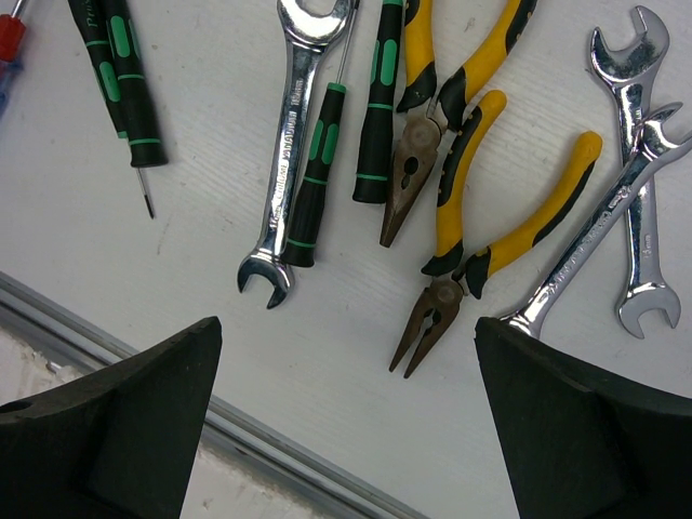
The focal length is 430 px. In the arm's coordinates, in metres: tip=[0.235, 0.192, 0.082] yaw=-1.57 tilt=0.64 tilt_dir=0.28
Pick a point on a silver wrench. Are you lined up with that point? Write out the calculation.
Silver wrench: pixel (654, 151)
Going straight down, the gripper lands at: (381, 264)
Error right in the picture ≈ 0.129 m
Error up in the picture ≈ 0.062 m
Picture right, in the arm's axes = (cos(yaw), sin(yaw)) = (cos(-1.57), sin(-1.57)) = (0.001, -1.000)
Picture up, in the arm's axes = (-sin(yaw), cos(yaw)) = (1.000, 0.001)
Move = error right * picture right + error up * picture up = 0.129 * (0.001, -1.000) + 0.062 * (1.000, 0.001) = (0.062, -0.129) m
Target = tip + move = (0.235, 0.192) + (0.062, -0.129) = (0.297, 0.063) m
Distance to move = sqrt(0.062^2 + (-0.129)^2) = 0.143 m
Lined up (within 0.02 m)? 0.143 >= 0.02, so no
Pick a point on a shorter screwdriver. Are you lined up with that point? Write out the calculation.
Shorter screwdriver: pixel (306, 221)
Going straight down, the gripper lands at: (381, 264)
Error right in the picture ≈ -0.040 m
Error up in the picture ≈ 0.026 m
Picture right, in the arm's axes = (cos(yaw), sin(yaw)) = (cos(-1.57), sin(-1.57)) = (0.001, -1.000)
Picture up, in the arm's axes = (-sin(yaw), cos(yaw)) = (1.000, 0.001)
Move = error right * picture right + error up * picture up = -0.040 * (0.001, -1.000) + 0.026 * (1.000, 0.001) = (0.026, 0.040) m
Target = tip + move = (0.235, 0.192) + (0.026, 0.040) = (0.261, 0.232) m
Distance to move = sqrt(0.026^2 + 0.040^2) = 0.048 m
Lined up (within 0.02 m)? 0.048 >= 0.02, so no
